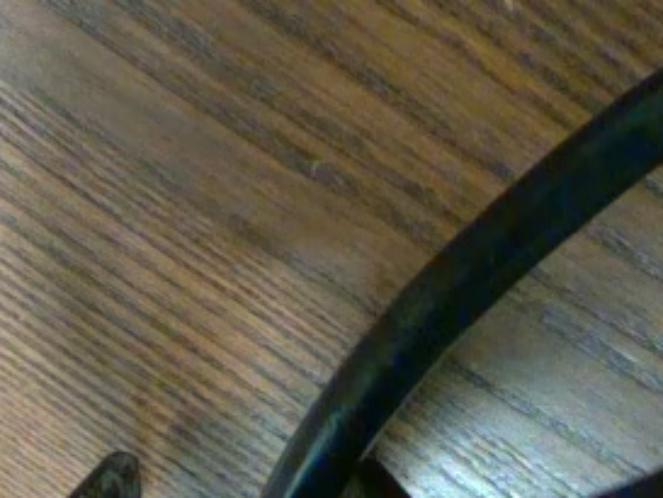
Q1. From the viewpoint of this shot, is the surface at x=586, y=44 under 48 millimetres away? Return a boolean.
A1. False

Q2. Work out how far the surface at x=59, y=368 is from the camera's viewpoint. (Unit: millimeters) A rough figure will do. Leave out the unit.
A2. 95

Q3. what is distance of the surface at x=649, y=81 to the camera
(Unit: millimeters) A rough figure will do. Leave out the unit.
A3. 80

